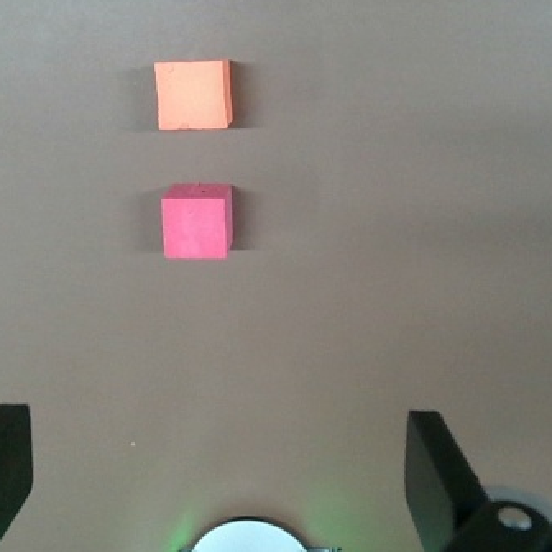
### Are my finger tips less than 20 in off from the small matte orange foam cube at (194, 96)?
yes

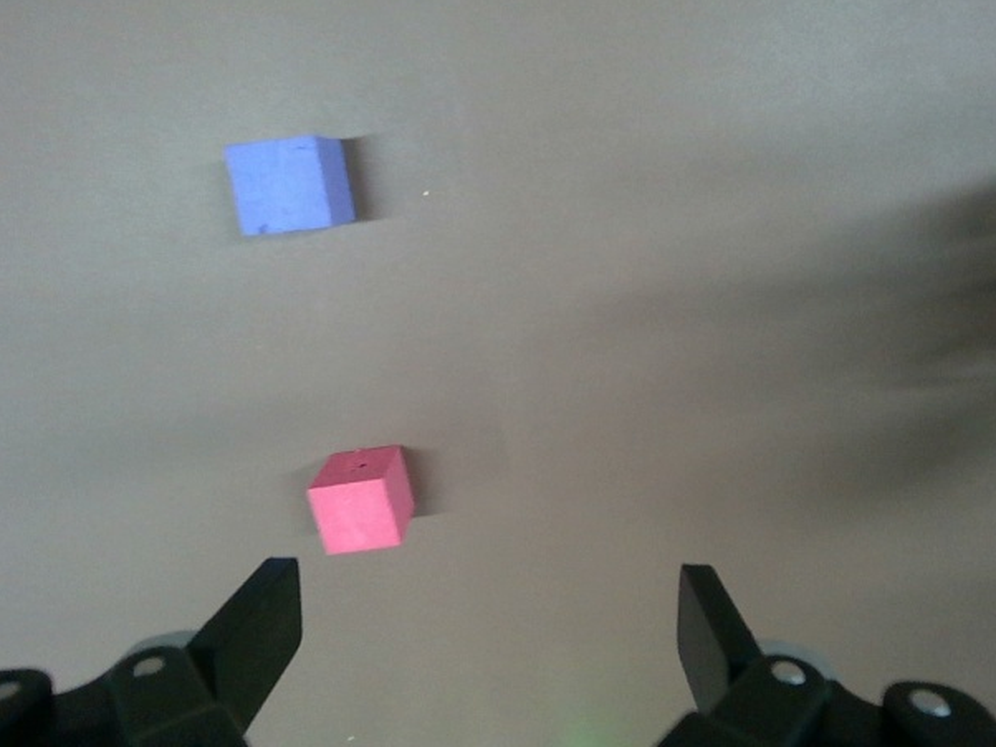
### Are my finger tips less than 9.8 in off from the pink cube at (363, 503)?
no

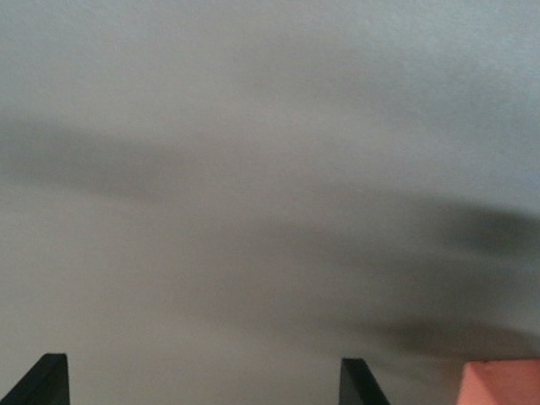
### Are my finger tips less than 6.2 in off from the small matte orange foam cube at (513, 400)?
no

